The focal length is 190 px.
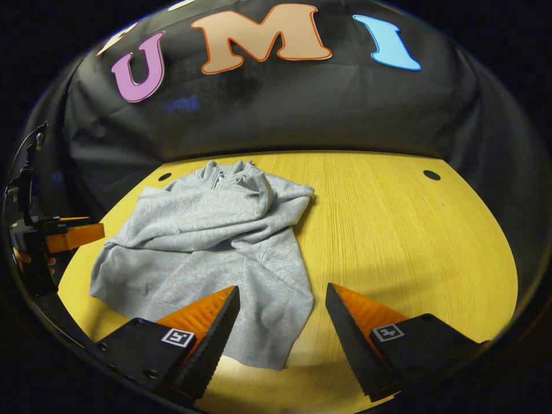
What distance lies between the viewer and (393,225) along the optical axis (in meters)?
0.277

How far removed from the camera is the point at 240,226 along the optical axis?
25.2 centimetres

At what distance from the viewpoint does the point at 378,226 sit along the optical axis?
0.282 metres

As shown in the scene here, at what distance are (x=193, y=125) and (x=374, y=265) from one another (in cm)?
66.3

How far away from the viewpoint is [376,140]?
494 millimetres

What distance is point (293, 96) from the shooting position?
438 millimetres

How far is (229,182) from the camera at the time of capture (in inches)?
17.35

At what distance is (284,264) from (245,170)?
30.2 cm

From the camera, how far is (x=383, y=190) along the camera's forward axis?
361 mm

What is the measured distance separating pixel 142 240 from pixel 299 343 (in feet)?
1.061

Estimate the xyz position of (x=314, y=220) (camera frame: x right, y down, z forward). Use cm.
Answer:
(6.7, 2.6, 31.5)

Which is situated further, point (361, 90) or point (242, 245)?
point (361, 90)

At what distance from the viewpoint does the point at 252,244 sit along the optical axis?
0.257 meters

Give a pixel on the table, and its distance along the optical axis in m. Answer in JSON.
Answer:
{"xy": [405, 241], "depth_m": 0.244}

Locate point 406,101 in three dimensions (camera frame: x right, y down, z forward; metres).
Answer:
(0.393, -0.368, 0.364)

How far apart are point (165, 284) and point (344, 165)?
50.1cm

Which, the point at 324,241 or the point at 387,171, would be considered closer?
the point at 324,241

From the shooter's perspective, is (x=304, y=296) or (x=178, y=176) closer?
(x=304, y=296)
